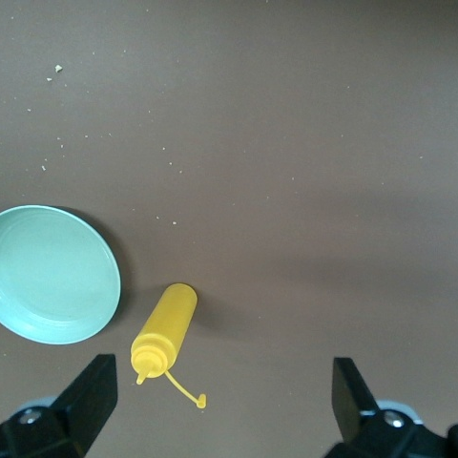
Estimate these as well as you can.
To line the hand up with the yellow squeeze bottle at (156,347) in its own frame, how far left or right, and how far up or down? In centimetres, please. It's 8.5 centimetres to the left and 8.2 centimetres down.
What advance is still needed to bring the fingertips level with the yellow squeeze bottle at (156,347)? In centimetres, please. 20.0 centimetres more.
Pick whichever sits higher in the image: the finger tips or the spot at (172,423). In the image, the finger tips appear higher than the spot at (172,423).
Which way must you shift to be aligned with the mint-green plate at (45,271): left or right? My answer: left.
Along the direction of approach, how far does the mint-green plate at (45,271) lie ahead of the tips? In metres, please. Looks like 0.341 metres.
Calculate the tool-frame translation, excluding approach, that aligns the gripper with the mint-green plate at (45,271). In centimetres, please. Aligning the claw with the mint-green plate at (45,271) in the gripper's frame takes 27.1 centimetres to the left and 3.6 centimetres down.
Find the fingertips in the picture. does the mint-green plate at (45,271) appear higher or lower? The mint-green plate at (45,271) is higher in the picture.
